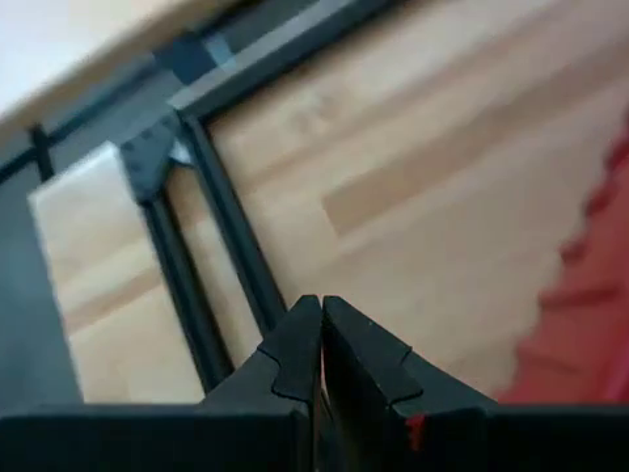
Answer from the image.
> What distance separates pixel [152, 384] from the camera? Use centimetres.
~32.2 cm
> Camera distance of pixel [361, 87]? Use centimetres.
~33.3 cm
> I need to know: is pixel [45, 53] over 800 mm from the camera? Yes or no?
No
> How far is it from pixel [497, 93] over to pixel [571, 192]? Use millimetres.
~84 mm
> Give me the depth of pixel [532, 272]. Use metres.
~0.277 m
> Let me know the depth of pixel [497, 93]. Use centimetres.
~30.6 cm
